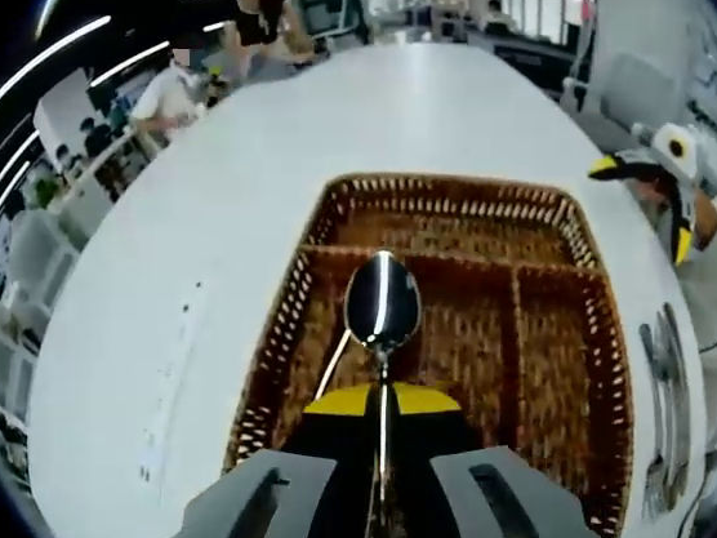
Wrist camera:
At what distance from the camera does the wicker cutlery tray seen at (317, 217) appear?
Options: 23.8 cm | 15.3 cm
23.8 cm
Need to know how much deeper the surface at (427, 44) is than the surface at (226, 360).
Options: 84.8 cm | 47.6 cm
84.8 cm
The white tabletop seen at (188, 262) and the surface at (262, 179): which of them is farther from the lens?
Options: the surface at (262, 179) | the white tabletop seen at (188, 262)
the surface at (262, 179)
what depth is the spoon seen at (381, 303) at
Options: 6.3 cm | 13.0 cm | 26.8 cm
13.0 cm
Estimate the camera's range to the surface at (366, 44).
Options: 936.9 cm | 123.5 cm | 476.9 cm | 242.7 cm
123.5 cm
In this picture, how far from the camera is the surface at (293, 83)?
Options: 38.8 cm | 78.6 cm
78.6 cm
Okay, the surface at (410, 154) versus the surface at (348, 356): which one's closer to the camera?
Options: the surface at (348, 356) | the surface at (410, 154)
the surface at (348, 356)
